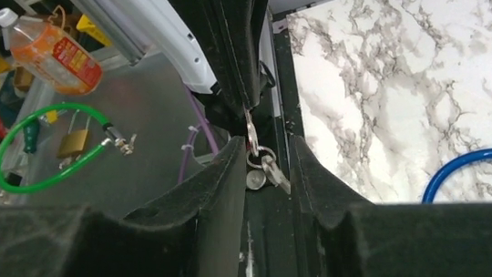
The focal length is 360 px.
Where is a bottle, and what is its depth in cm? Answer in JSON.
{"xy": [39, 45], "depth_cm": 63.3}
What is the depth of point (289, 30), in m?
0.665
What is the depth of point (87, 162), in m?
0.604
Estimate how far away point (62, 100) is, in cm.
75.4
